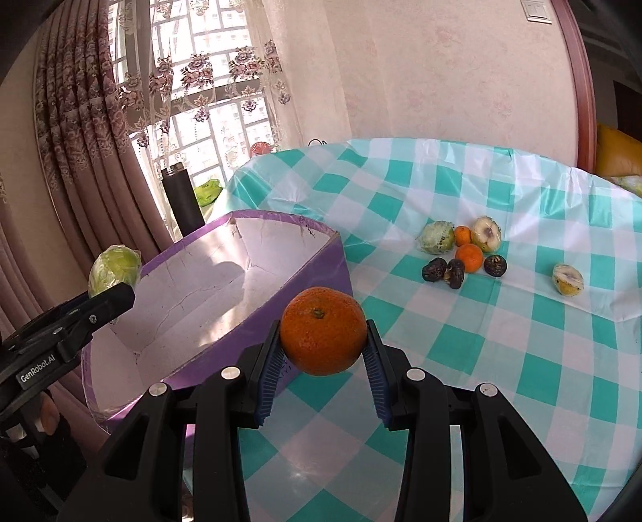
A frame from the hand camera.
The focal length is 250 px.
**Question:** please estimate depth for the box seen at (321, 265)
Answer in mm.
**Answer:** 231 mm

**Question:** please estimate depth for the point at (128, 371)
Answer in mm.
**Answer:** 259 mm

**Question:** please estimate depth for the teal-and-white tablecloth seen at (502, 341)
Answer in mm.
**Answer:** 224 mm

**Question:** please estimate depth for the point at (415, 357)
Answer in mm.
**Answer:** 244 mm

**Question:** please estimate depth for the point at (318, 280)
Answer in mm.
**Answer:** 231 mm

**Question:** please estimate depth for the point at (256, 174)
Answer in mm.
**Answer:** 417 mm

